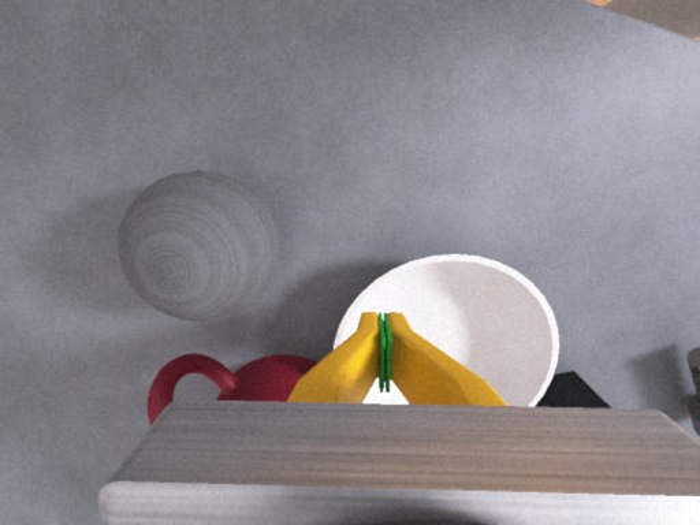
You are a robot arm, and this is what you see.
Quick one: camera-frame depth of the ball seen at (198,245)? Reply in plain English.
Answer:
Around 124 millimetres.
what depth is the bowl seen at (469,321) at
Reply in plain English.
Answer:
199 millimetres from the camera.
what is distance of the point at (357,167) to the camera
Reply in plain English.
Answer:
I'd say 177 millimetres.
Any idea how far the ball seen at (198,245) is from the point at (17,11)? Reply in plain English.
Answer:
Somewhere around 150 millimetres.
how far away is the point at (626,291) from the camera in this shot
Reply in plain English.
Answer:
197 millimetres, roughly.
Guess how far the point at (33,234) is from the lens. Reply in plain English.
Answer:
189 millimetres, roughly.
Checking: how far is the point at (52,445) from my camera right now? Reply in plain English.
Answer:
234 millimetres or so.
